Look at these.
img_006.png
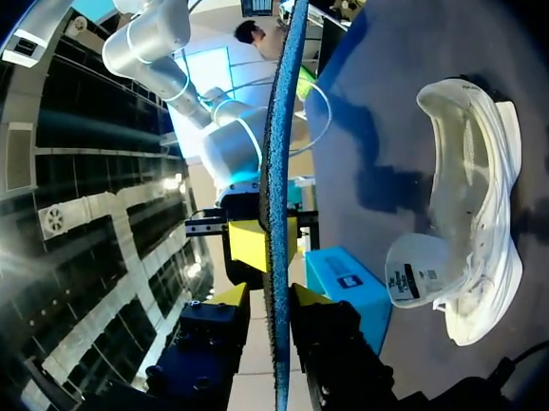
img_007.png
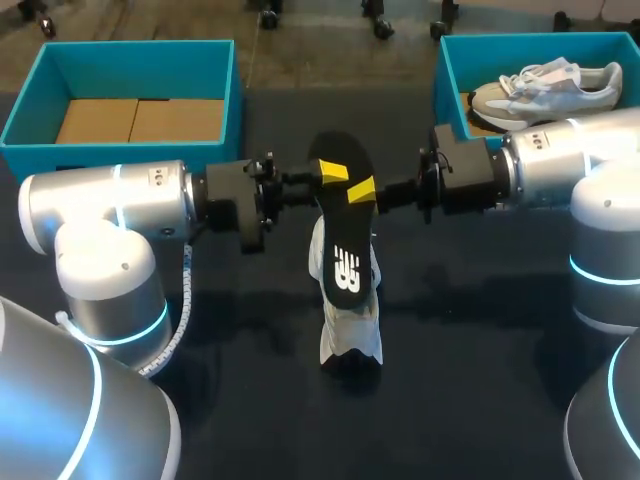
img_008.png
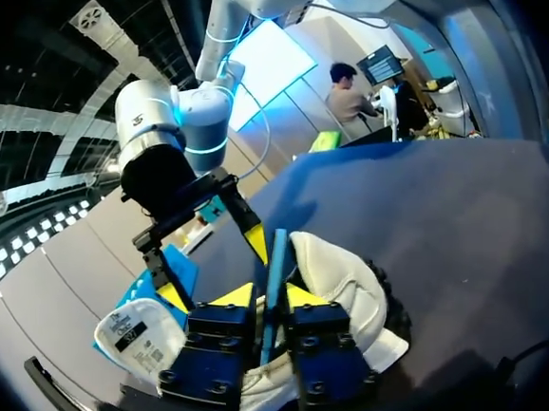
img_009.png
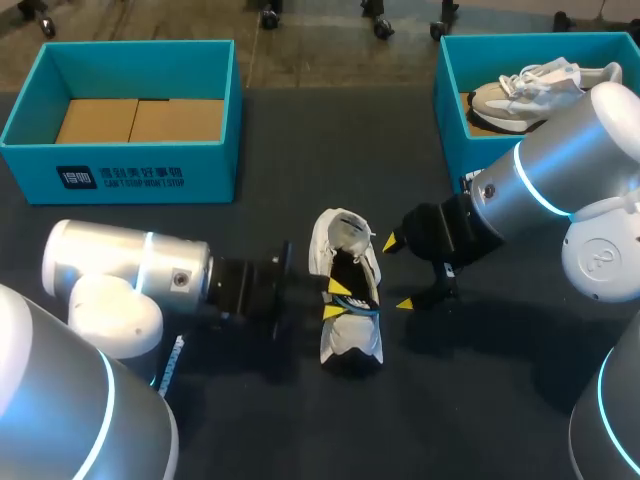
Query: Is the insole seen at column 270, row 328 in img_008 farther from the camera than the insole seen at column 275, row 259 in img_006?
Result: Yep.
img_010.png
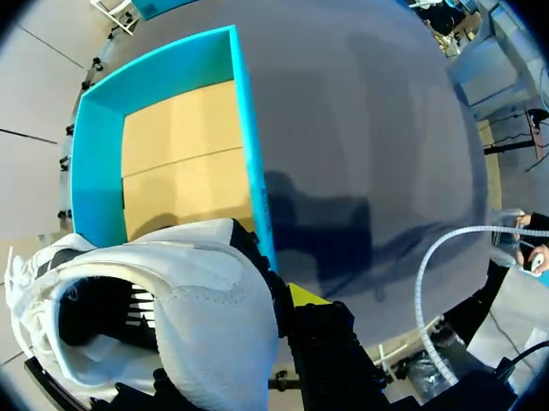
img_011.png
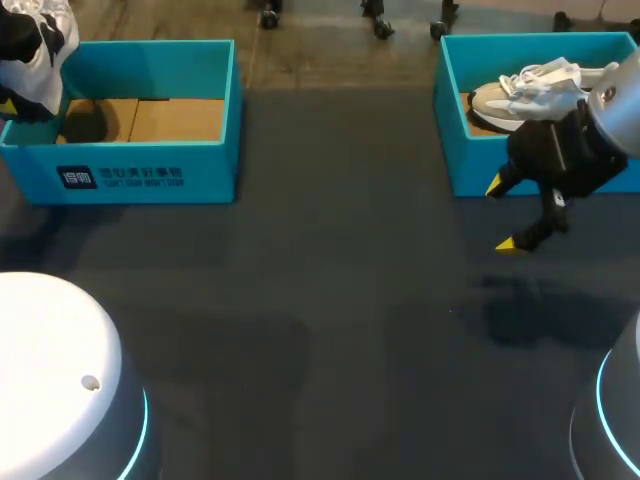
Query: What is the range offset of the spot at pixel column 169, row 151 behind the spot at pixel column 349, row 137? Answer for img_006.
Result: Around 573.4 centimetres.
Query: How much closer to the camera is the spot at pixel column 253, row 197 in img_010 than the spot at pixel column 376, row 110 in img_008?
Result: 140.8 centimetres.
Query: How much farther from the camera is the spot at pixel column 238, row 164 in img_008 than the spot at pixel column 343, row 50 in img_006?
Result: 163.0 centimetres.
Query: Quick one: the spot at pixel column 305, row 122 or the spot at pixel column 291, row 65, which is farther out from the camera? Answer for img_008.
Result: The spot at pixel column 305, row 122.
